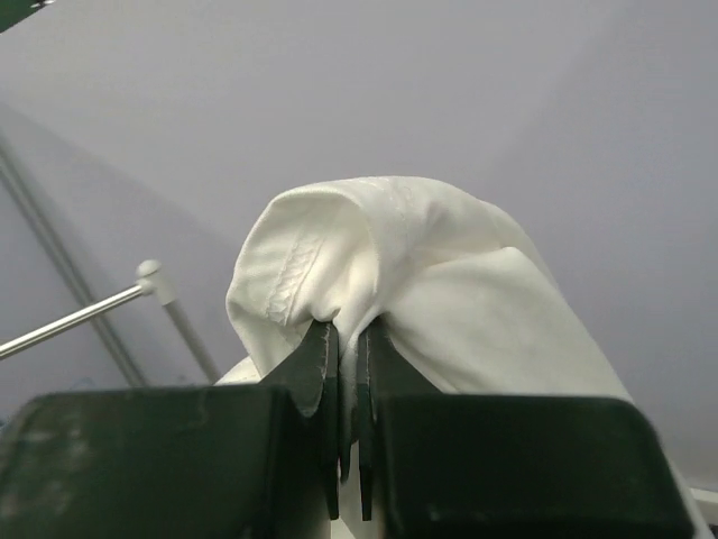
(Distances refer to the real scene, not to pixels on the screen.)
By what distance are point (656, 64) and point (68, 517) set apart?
19.41 inches

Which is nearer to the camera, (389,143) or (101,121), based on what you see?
(389,143)

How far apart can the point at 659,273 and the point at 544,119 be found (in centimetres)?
20.1

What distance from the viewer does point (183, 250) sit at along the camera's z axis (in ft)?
2.556

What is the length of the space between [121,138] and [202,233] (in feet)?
0.659

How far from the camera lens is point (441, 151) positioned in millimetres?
499

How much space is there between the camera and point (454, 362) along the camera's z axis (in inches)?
5.04

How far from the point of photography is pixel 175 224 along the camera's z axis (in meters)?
0.755

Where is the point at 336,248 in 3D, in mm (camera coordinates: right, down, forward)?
(-7, -6, 130)

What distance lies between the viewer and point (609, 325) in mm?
502

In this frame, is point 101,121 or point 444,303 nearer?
point 444,303

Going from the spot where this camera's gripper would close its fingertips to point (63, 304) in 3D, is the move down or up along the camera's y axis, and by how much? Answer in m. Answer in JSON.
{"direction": "down", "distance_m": 0.060}

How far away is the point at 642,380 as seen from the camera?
0.517 metres

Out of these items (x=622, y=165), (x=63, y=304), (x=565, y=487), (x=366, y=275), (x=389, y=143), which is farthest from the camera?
(x=63, y=304)

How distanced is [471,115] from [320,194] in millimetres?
393

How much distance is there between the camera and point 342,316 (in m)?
0.117

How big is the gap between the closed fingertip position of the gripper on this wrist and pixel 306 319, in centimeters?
2.3

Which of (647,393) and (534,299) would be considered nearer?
(534,299)

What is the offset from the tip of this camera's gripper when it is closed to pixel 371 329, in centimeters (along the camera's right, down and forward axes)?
(0.6, -0.2, -3.0)

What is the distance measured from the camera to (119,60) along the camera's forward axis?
2.114ft

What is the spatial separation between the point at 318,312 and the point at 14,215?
3.558ft

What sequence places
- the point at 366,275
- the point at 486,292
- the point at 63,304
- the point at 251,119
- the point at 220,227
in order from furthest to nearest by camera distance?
the point at 63,304 → the point at 220,227 → the point at 251,119 → the point at 486,292 → the point at 366,275

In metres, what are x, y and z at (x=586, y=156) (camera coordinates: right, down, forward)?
(0.226, -0.113, 0.437)

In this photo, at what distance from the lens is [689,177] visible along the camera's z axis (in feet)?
1.334

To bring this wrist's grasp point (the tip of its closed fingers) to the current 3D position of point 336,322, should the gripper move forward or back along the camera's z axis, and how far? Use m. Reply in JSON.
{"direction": "back", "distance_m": 0.031}

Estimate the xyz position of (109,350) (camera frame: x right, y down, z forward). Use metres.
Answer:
(-0.573, 0.186, 0.993)

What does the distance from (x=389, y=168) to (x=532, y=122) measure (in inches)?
6.64
